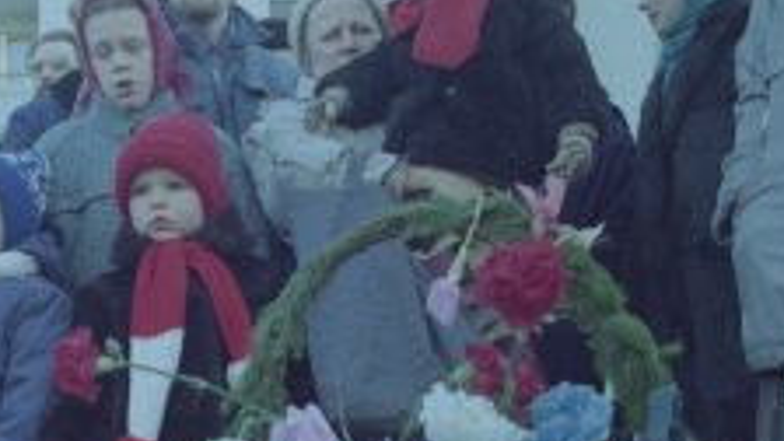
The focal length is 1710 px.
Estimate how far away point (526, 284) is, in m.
1.856
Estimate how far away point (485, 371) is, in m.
1.928
